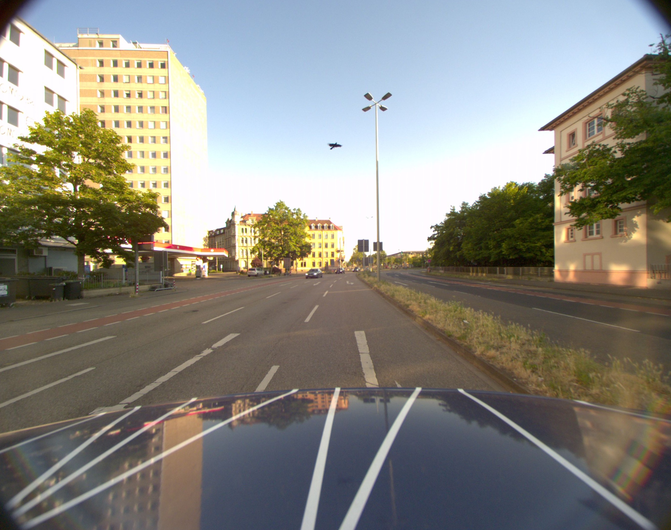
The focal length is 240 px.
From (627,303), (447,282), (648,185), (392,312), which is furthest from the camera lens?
(447,282)

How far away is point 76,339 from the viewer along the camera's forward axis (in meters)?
6.30

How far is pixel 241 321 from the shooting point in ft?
25.2

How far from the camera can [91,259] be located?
55.3ft

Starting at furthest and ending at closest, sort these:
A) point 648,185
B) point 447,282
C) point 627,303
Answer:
point 447,282, point 648,185, point 627,303

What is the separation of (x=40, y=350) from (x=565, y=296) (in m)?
19.9

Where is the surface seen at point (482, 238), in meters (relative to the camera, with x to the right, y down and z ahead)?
(18.82, -3.33, 30.31)

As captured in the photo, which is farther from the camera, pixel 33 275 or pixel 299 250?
pixel 299 250

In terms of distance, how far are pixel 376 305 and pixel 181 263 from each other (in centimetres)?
4873

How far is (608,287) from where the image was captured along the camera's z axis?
1515 centimetres

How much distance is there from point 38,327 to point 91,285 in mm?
9548

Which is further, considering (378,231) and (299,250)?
(299,250)

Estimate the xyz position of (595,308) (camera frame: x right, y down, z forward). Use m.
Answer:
(9.91, 1.65, 8.97)

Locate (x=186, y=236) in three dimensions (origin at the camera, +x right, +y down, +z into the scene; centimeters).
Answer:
(-3004, -569, 4877)

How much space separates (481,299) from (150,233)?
2023 cm

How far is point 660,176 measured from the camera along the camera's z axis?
38.7ft

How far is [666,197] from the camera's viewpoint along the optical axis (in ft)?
35.7

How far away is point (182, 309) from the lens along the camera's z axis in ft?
34.4

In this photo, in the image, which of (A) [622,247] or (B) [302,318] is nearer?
(B) [302,318]

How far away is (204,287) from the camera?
22.6 m

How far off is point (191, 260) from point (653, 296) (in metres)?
60.0

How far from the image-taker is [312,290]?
56.1 ft

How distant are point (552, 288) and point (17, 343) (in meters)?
24.9
